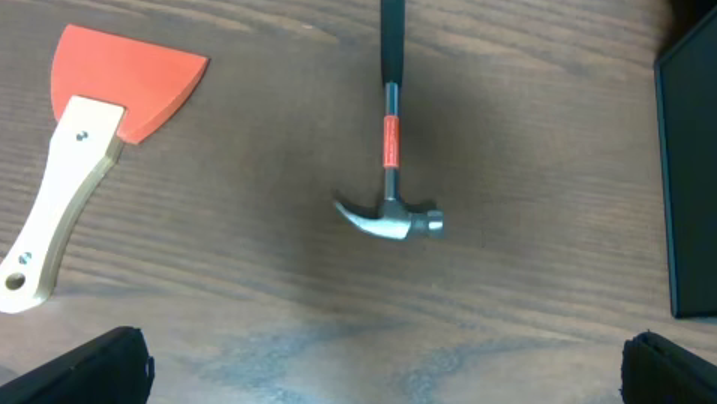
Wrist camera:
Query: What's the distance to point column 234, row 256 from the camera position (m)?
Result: 0.298 m
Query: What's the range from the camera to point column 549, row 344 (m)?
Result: 0.283 m
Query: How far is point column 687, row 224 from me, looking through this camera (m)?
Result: 0.282 m
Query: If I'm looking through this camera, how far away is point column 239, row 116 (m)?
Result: 0.322 m
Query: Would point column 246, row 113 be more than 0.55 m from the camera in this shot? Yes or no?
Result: no
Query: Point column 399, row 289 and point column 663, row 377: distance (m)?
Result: 0.215 m
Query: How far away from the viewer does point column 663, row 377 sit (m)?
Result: 0.080 m
